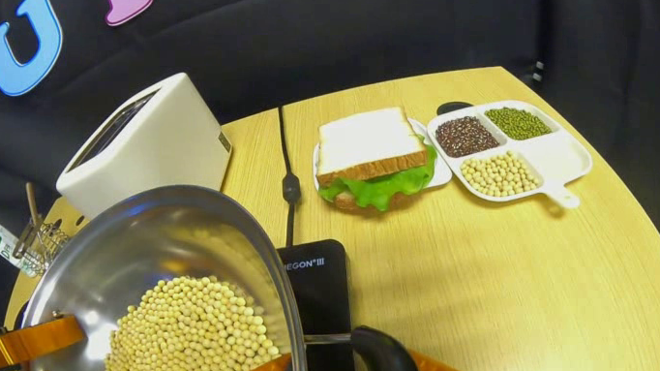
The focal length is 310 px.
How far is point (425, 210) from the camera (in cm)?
28.3
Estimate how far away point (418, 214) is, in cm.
28.3
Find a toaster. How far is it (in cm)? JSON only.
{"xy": [158, 146], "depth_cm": 27.4}
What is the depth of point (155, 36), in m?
0.452
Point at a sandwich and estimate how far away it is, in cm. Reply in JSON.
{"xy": [377, 161], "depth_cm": 27.3}
